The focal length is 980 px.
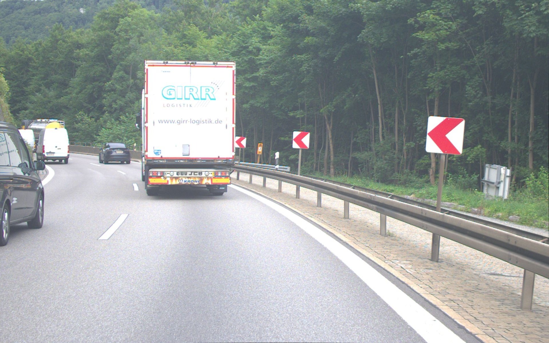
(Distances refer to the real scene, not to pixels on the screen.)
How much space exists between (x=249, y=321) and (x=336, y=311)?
0.96m

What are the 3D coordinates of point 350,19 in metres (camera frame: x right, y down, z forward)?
(4.38, -8.24, 54.79)

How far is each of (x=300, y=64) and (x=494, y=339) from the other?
58.4 meters

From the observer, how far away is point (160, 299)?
33.1ft

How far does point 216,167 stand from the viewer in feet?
97.1

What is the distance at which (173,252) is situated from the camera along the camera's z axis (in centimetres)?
1450

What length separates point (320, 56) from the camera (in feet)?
198

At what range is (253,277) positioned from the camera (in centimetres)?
1176

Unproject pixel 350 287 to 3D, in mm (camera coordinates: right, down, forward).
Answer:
(879, 1336, 11072)

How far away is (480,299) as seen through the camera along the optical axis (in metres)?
10.5

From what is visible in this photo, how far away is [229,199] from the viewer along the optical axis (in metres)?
28.7

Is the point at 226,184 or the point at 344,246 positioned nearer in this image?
the point at 344,246

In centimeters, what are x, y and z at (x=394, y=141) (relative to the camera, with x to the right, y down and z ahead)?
(681, -151, 5493)

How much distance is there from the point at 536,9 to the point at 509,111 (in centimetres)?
1016

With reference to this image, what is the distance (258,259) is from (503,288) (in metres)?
3.52

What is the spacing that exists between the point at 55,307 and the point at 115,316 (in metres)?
0.81

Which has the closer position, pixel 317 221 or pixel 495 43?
pixel 317 221

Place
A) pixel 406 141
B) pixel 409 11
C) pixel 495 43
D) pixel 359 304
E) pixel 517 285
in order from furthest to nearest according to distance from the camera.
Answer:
pixel 406 141, pixel 409 11, pixel 495 43, pixel 517 285, pixel 359 304

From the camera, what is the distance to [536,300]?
424 inches

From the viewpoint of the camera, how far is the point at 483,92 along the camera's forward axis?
4240 centimetres

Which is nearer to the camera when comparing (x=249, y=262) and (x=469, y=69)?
(x=249, y=262)

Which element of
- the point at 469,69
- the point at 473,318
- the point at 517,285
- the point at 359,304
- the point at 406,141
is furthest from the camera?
the point at 406,141

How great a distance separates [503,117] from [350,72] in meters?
17.6
